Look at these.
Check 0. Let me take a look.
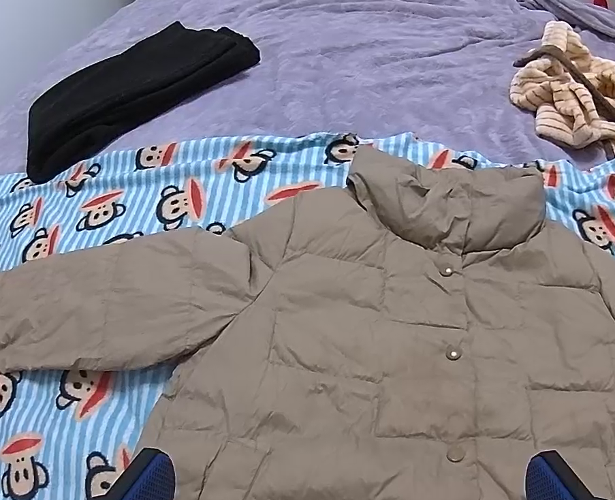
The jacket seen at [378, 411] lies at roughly 13.2 in from the camera.
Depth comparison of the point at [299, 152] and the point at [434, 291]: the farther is the point at [299, 152].
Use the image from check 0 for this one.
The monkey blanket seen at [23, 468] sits 13.0 in from the camera.
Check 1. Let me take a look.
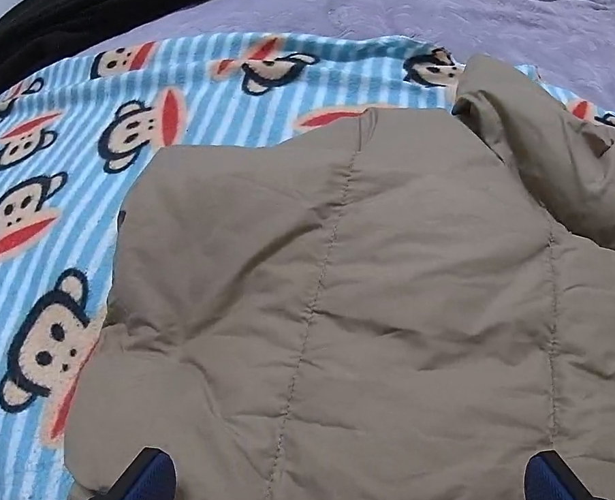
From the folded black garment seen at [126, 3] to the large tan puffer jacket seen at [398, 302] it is 19.8 in.
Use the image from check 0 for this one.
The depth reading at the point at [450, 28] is 35.0 in.
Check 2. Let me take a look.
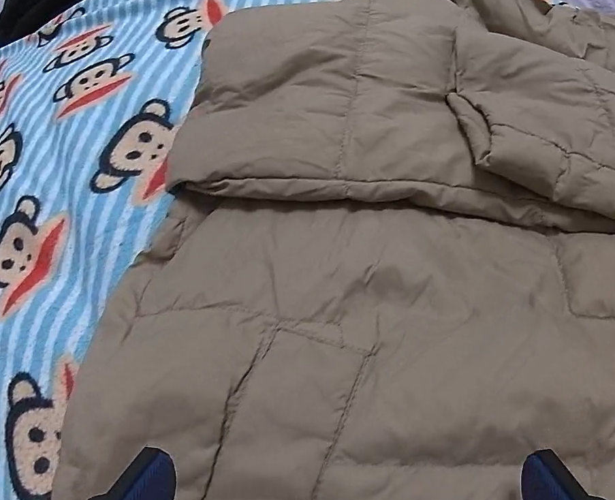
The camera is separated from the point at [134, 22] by 14.5 in.
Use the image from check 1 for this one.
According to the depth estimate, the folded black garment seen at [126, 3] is 16.6 in from the camera.
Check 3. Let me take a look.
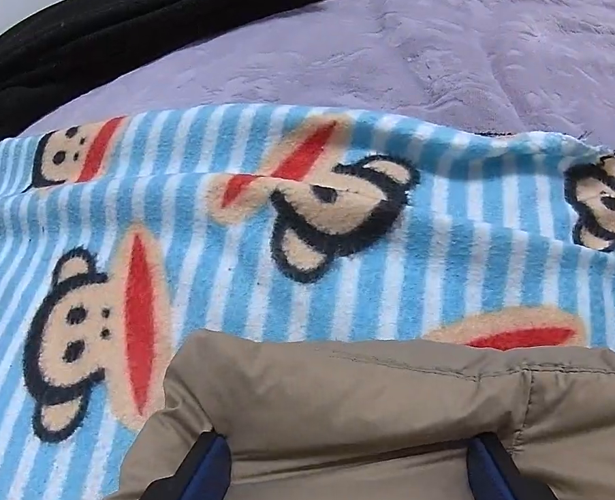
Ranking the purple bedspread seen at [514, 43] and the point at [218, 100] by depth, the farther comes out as the purple bedspread seen at [514, 43].
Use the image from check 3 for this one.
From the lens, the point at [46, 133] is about 8.6 in away.
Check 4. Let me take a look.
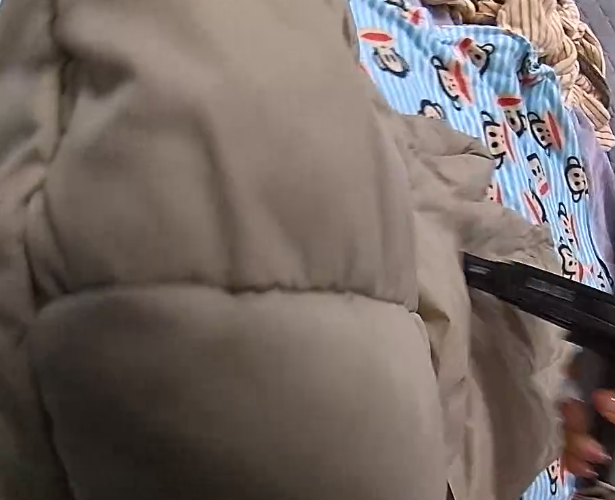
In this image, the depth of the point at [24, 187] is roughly 2.1 in.
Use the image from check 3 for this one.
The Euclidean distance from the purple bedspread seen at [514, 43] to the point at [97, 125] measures 12.4 in.
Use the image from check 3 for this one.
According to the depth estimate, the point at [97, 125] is 8.2 in from the camera.
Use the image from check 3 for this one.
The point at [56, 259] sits 6.8 in from the camera.
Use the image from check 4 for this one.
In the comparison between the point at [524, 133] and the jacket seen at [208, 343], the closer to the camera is the jacket seen at [208, 343].
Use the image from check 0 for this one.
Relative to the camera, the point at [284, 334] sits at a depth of 15.3 in.
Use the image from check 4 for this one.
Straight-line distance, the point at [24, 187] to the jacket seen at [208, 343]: 1.5 in.
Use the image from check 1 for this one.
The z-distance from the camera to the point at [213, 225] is 6.9 in.
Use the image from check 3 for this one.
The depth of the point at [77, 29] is 11.5 in.
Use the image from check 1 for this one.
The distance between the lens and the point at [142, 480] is 3.4 in.
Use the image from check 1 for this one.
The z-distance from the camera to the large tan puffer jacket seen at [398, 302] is 6.1 in.
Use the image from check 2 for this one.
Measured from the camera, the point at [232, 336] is 6.2 in away.
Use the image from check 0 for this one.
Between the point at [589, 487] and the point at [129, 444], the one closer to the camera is the point at [589, 487].
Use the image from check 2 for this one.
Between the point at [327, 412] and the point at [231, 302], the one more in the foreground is the point at [327, 412].
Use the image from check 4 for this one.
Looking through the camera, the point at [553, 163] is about 26.1 in away.
